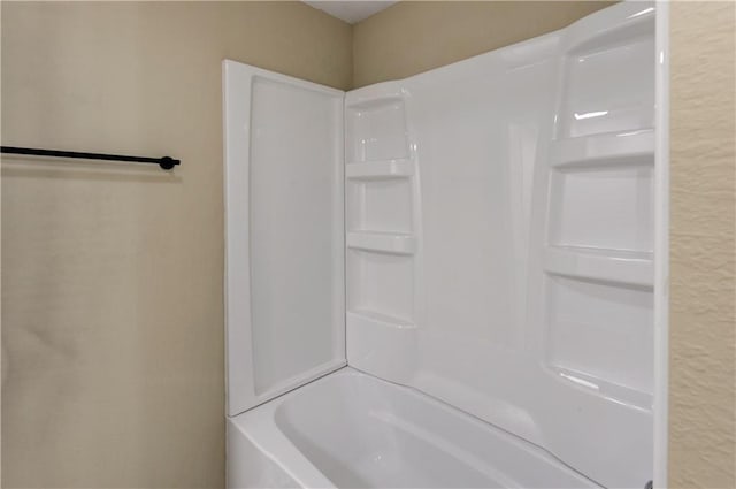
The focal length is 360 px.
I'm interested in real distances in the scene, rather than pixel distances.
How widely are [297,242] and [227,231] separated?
0.35 metres

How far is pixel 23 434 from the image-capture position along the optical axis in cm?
104

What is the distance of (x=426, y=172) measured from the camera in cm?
162

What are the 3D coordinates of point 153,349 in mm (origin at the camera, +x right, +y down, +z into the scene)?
(-761, 371, 1287)

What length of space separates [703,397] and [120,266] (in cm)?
142

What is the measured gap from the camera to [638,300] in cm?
110

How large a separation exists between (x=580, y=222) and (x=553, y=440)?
0.75m

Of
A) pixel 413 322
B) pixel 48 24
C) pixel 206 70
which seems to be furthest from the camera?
pixel 413 322

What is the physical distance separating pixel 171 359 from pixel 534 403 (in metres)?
1.33

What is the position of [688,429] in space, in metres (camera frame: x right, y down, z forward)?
(0.27, 0.15, 0.30)

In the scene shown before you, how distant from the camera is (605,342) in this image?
1179 millimetres

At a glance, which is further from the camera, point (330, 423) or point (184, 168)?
point (330, 423)

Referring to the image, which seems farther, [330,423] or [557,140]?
[330,423]

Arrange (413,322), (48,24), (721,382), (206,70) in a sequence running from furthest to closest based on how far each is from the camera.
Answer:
(413,322) → (206,70) → (48,24) → (721,382)

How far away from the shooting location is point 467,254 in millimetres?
1502

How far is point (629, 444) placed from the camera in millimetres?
1087

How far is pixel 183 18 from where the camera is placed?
132 cm

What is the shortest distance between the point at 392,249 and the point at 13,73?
4.60 feet

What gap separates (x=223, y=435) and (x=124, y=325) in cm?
61

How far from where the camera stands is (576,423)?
120 cm

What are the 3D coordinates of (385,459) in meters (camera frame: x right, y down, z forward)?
(0.08, 1.00, 1.69)

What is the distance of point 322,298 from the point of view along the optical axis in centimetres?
182
